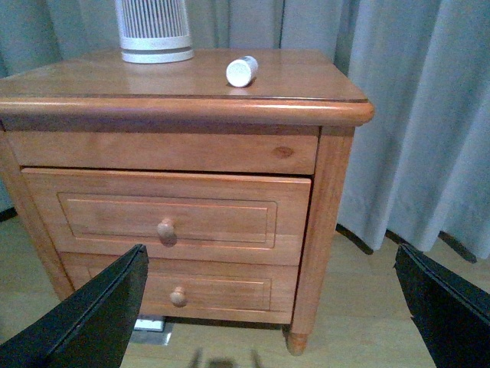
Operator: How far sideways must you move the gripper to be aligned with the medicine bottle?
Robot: 1.2 centimeters left.
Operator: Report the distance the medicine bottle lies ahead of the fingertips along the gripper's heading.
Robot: 29.9 centimeters.
